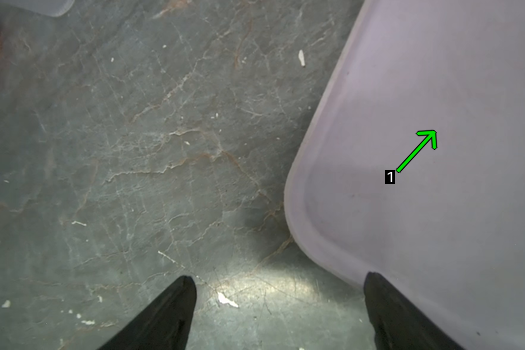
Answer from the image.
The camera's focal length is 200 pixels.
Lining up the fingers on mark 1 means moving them 7.9 centimetres right and 5.8 centimetres up.
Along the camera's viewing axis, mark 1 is 10.0 centimetres out.
